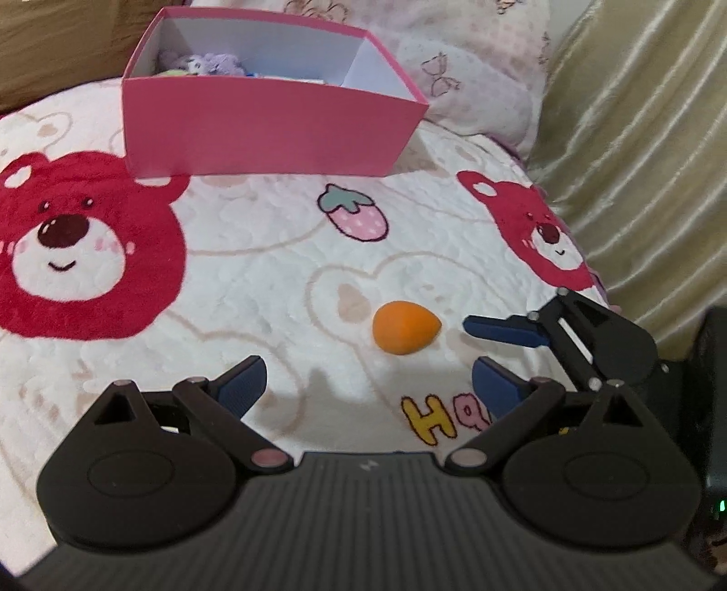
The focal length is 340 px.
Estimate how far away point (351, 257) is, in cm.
29.4
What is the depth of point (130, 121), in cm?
19.9
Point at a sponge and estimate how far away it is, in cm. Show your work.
Pixel: (405, 326)
Edge pixels: (406, 301), (406, 354)
Span in the image = 354 - 301 = 53 px
Physical span: about 3.9 cm
Distance = focal length * physical span / span in the image = 340 * 3.9 / 53 = 25.0 cm
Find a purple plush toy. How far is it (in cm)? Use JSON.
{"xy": [214, 64], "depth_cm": 31.9}
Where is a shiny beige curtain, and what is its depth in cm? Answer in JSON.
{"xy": [636, 150], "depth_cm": 55.7}
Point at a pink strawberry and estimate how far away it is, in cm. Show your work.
Pixel: (357, 218)
Edge pixels: (322, 193), (387, 235)
Span in the image = sqrt((387 - 322)^2 + (235 - 193)^2) = 77 px
Physical span: about 7.6 cm
Distance = focal length * physical span / span in the image = 340 * 7.6 / 77 = 33.6 cm
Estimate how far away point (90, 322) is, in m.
0.172
